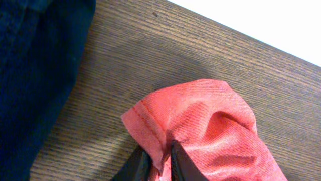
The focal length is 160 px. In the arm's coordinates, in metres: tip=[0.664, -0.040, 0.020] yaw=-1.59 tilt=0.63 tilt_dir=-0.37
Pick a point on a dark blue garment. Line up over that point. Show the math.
Dark blue garment: at (34, 75)
Going straight down, the gripper lands at: (152, 142)
Offset right in the image ≈ -0.065 m
Offset up in the image ≈ 0.039 m
Image right, in the arm's axes = (cos(yaw), sin(yaw)) = (cos(-1.59), sin(-1.59)) = (-0.019, -1.000)
Image up, in the arm's axes = (-sin(yaw), cos(yaw)) = (1.000, -0.019)
Move = offset right * image right + offset up * image up = -0.065 * (-0.019, -1.000) + 0.039 * (1.000, -0.019) = (0.040, 0.064) m
Target = tip + move = (0.664, -0.040) + (0.040, 0.064) = (0.704, 0.024) m
Distance to move = sqrt(0.040^2 + 0.064^2) = 0.075 m
Lined up to begin with (within 0.02 m)? 0.075 >= 0.02, so no
